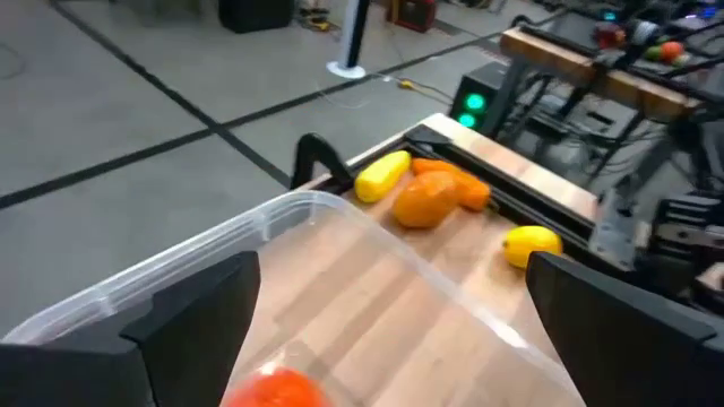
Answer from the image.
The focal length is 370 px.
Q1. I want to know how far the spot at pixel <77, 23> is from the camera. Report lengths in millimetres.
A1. Maybe 2578 mm.

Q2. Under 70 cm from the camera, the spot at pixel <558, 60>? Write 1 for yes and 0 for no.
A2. 0

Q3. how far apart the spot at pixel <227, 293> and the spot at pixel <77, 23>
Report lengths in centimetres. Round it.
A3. roughly 346 cm

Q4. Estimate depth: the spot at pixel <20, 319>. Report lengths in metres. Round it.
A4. Somewhere near 1.10 m.

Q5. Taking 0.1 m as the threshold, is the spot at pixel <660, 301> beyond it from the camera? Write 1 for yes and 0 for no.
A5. 0

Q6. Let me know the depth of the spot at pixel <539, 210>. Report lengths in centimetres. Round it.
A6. Its depth is about 51 cm.

